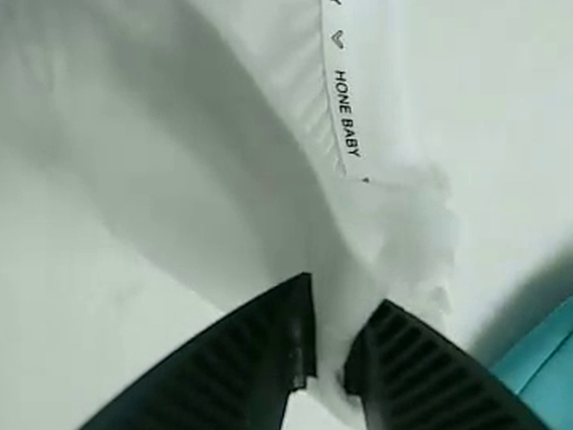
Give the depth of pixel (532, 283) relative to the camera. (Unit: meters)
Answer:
0.248 meters
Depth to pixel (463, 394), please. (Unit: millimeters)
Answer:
101 millimeters
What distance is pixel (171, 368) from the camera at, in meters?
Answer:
0.110 meters
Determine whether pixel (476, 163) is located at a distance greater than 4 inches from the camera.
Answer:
Yes
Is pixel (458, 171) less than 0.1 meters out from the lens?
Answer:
No
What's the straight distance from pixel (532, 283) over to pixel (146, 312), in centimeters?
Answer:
13.3 centimeters
